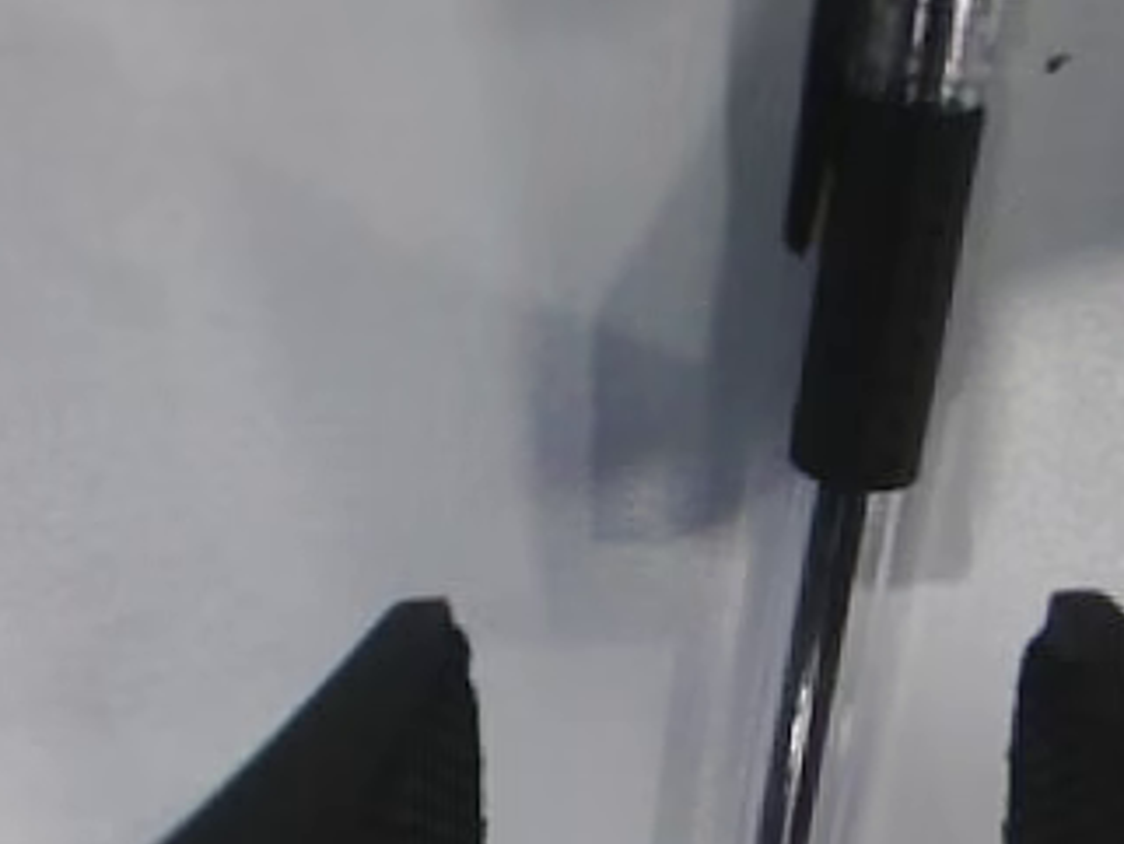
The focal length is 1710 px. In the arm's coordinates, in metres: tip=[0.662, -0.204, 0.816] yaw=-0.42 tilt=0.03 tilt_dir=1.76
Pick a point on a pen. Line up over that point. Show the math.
Pen: at (884, 320)
Where the gripper would land: (734, 496)
Error right in the image ≈ 0.012 m
Error up in the image ≈ 0.017 m
Image right, in the arm's axes = (cos(yaw), sin(yaw)) = (cos(-0.42), sin(-0.42)) = (0.913, -0.408)
Image up, in the arm's axes = (-sin(yaw), cos(yaw)) = (0.408, 0.913)
Move = error right · image right + error up · image up = 0.012 · (0.913, -0.408) + 0.017 · (0.408, 0.913) = (0.018, 0.011) m
Target = tip + move = (0.662, -0.204) + (0.018, 0.011) = (0.680, -0.193) m
Length of the move = √(0.018² + 0.011²) = 0.021 m
Lined up to begin with (within 0.02 m)? 0.021 ≥ 0.02, so no
